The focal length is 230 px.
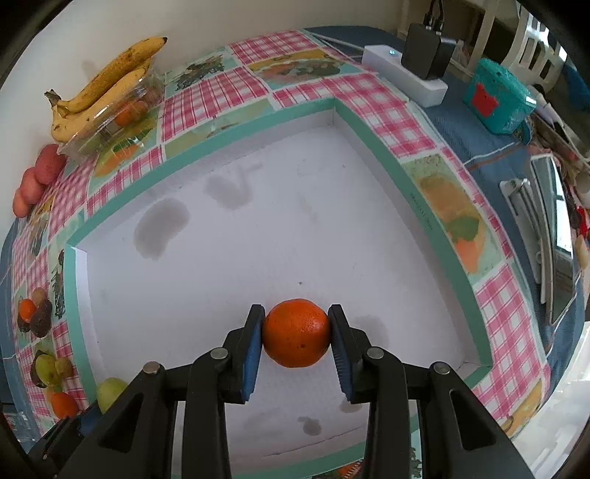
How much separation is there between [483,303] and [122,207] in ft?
1.01

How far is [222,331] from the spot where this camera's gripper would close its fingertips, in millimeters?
49

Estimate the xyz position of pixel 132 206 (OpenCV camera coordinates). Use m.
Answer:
(-0.142, -0.041, 0.159)

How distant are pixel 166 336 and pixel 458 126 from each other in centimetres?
33.9

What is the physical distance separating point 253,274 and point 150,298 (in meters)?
0.09

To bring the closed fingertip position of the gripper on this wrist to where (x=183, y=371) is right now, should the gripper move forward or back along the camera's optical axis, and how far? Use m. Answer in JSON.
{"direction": "back", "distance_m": 0.059}

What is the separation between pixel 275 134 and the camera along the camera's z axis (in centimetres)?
16.5

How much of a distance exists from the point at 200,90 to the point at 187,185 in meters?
0.16

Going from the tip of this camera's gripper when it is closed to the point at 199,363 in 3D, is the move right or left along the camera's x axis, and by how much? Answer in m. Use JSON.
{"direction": "left", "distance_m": 0.035}

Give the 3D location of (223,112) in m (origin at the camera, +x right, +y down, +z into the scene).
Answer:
(-0.070, -0.140, 0.186)

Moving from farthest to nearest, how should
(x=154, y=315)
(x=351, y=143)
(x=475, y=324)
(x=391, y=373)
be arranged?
(x=351, y=143) > (x=154, y=315) > (x=475, y=324) > (x=391, y=373)

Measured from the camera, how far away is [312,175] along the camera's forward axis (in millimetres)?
160

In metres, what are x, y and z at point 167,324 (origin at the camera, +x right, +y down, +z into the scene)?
(-0.090, 0.050, 0.138)

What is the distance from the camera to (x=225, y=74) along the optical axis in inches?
8.87

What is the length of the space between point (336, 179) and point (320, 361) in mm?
125

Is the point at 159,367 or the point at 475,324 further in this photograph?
the point at 475,324

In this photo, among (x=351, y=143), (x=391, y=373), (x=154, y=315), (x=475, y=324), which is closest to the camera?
(x=391, y=373)

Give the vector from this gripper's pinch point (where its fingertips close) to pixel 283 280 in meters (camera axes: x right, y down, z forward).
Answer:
(-0.008, -0.019, 0.012)

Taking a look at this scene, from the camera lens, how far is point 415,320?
0.416ft

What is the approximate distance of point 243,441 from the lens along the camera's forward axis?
0.367 feet

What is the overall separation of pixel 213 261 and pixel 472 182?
0.756 feet

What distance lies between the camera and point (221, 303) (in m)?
0.14

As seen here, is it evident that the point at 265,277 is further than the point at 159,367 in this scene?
Yes

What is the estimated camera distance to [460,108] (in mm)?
182

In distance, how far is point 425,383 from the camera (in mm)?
62

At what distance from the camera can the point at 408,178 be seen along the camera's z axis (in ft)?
0.41
